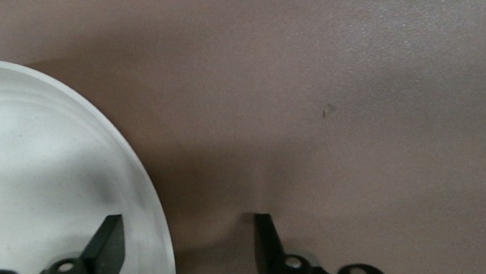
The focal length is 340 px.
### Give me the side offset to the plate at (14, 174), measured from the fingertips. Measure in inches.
Something like 3.5 inches to the left.

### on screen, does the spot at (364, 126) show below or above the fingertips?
In the image, the spot at (364, 126) is above the fingertips.

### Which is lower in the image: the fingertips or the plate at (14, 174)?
In the image, the fingertips appear lower than the plate at (14, 174).

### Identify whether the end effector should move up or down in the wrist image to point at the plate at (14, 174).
It has to go up to point at the plate at (14, 174).

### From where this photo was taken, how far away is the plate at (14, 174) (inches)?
Somewhere near 6.8 inches.

